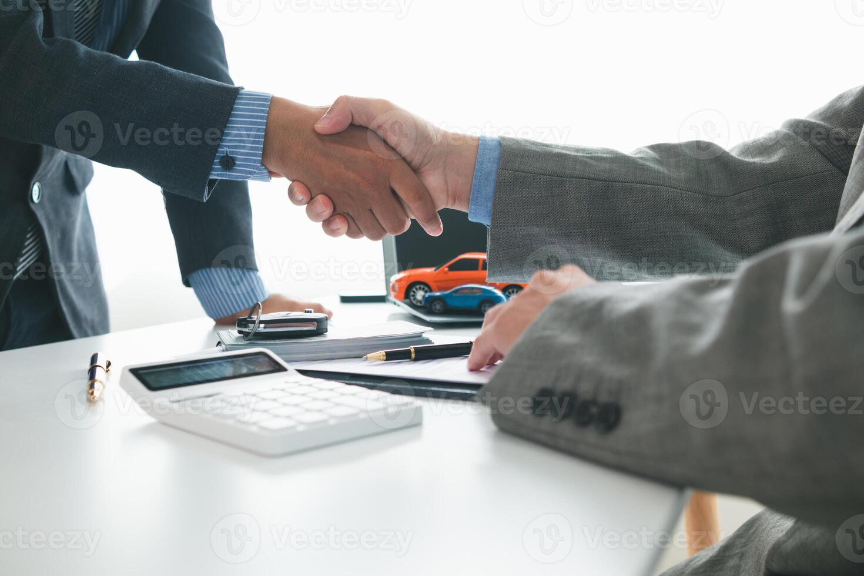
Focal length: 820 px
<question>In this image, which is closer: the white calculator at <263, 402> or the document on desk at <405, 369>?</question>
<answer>the white calculator</answer>
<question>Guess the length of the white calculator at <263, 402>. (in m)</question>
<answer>0.185 m</answer>
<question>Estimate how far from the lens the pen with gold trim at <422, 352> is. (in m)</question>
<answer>0.643 m</answer>
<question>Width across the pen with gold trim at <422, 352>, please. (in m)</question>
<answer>0.010 m</answer>
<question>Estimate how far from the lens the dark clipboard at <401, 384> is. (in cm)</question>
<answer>57.2 cm</answer>
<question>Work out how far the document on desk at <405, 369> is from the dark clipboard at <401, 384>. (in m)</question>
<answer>0.033 m</answer>
